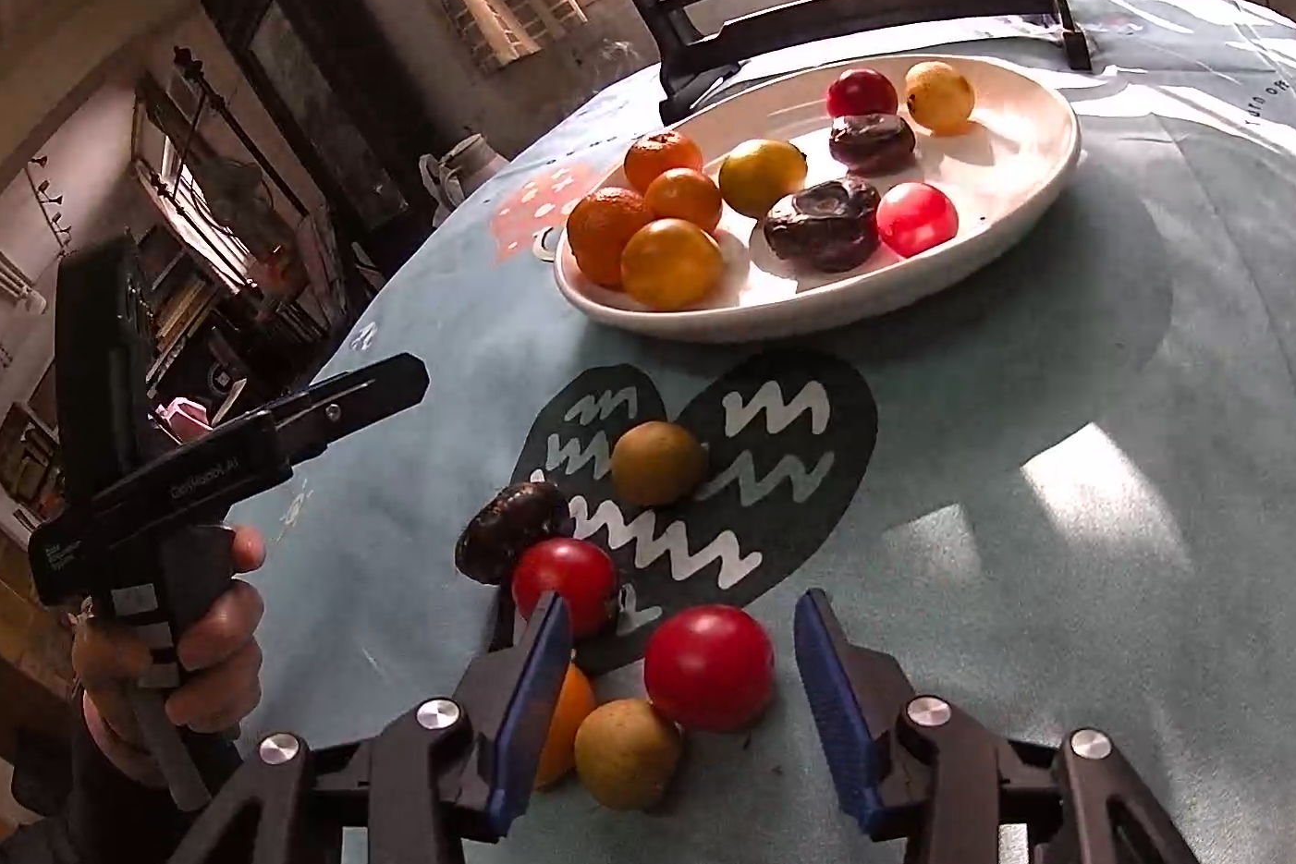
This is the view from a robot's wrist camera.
If this photo were flipped upside down, would the orange @ (603, 222) appear above the red tomato @ (711, 660)?
no
If the robot must leave behind whichever item appears nearer the bottom of the photo, which of the orange @ (603, 222) or the red tomato @ (711, 660) does it take?
the orange
